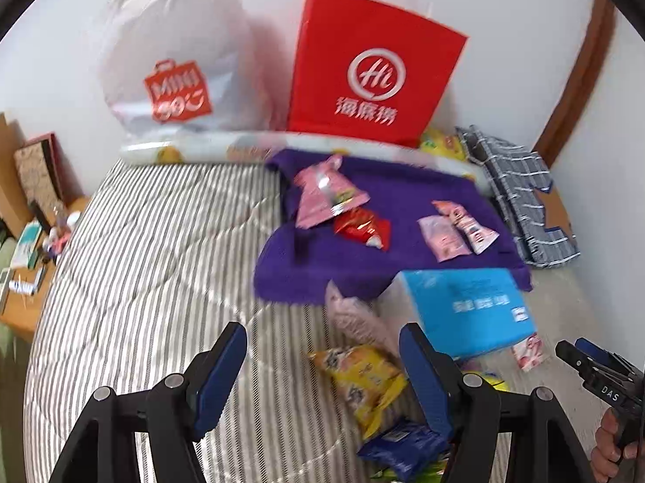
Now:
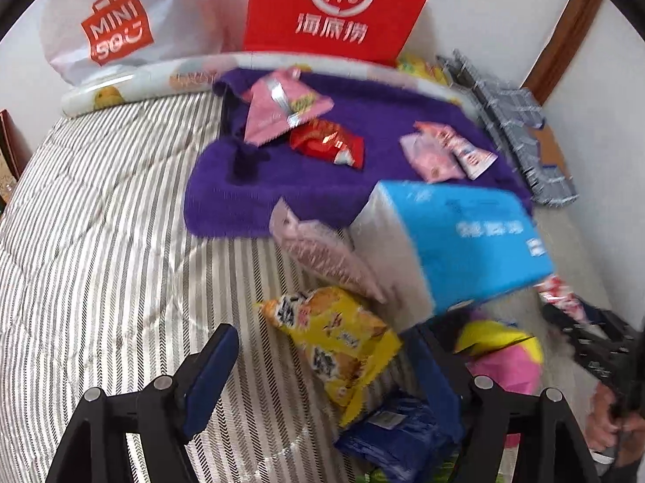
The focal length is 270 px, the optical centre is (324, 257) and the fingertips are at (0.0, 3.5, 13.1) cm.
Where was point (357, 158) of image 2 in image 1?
[384, 242]
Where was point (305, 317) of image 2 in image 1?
[346, 365]
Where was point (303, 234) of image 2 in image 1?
[346, 309]
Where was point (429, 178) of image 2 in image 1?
[441, 257]
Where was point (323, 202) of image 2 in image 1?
[359, 282]
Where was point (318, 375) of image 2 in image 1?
[351, 403]
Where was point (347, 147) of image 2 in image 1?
[378, 234]
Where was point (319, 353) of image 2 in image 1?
[354, 388]
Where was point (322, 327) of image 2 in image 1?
[358, 371]
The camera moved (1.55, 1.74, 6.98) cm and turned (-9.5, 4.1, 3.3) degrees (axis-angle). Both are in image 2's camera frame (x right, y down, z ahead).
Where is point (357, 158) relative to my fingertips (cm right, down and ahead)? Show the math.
In image 1: (384, 242)
Lens distortion: too large to triangulate
Depth ~ 22.3 cm
Right of the camera ~ 2.9 cm
Down from the camera ~ -8.7 cm
Offset = (right, down, depth) - fingertips = (2.9, -8.7, 22.3) - (0.0, 3.5, 13.1) = (2.9, -12.2, 9.2) cm
If I closed now, would that point be between the fingertips? no
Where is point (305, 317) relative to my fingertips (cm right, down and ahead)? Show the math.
In image 1: (346, 365)
Lens distortion: too large to triangulate
Depth ~ 12.6 cm
Right of the camera = (x - centre x) * depth / focal length = (305 - 324) * 12.6 / 270 = -0.9 cm
Down from the camera = (y - centre y) * depth / focal length = (317 - 257) * 12.6 / 270 = 2.8 cm
Offset = (right, down, depth) - fingertips = (-0.9, 2.8, 12.6) - (0.0, 3.5, 13.1) = (-0.9, -0.7, -0.5) cm
If I closed now, would that point be between the fingertips? yes
